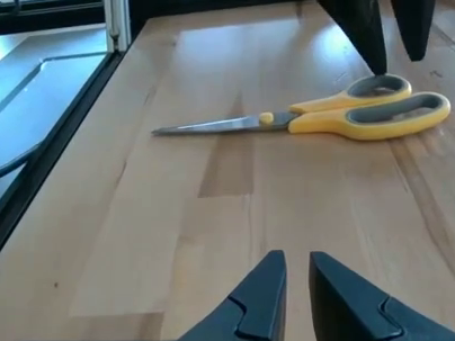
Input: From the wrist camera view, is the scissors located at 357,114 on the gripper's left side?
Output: No.
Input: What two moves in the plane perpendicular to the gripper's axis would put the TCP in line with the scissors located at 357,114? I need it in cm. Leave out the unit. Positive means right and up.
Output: (4.7, 2.7)
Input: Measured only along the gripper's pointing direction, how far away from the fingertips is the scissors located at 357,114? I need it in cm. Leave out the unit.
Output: 14.4
